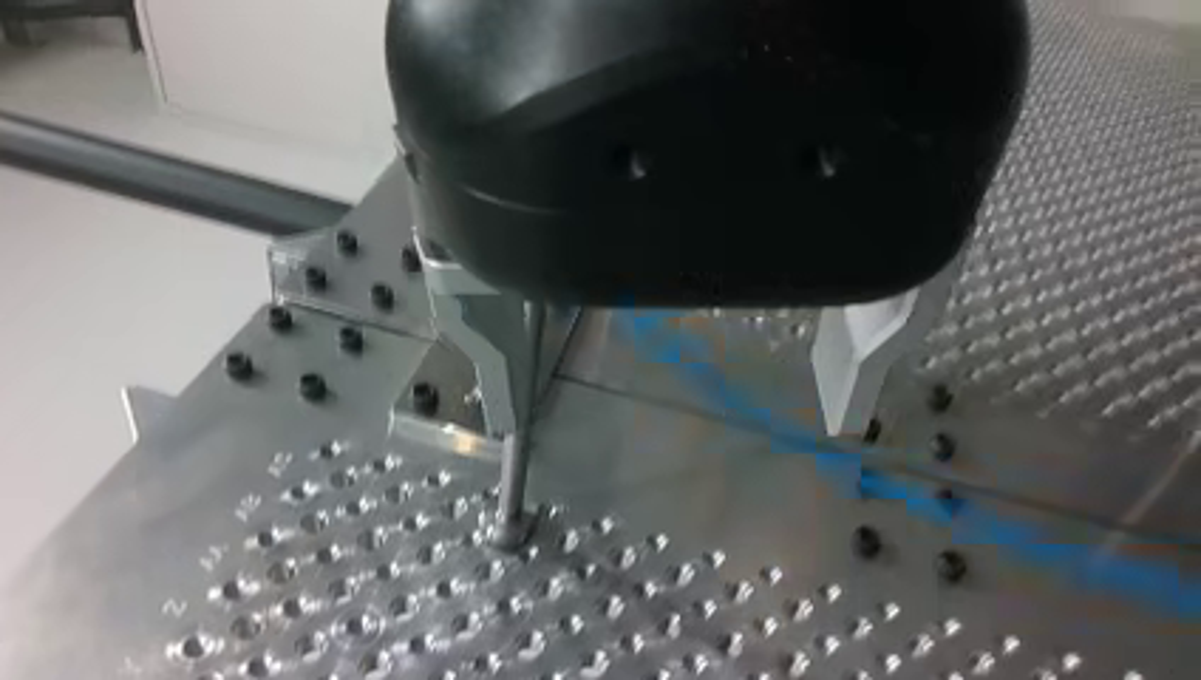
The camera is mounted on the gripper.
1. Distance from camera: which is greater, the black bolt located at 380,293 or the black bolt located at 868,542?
The black bolt located at 380,293.
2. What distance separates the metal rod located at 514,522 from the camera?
0.286 m.
